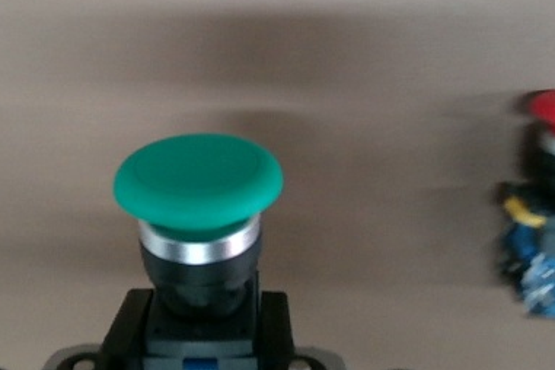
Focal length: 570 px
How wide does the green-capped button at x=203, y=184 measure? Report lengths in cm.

about 3.8 centimeters

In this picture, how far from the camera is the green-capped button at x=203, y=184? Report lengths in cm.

about 12.5 centimeters

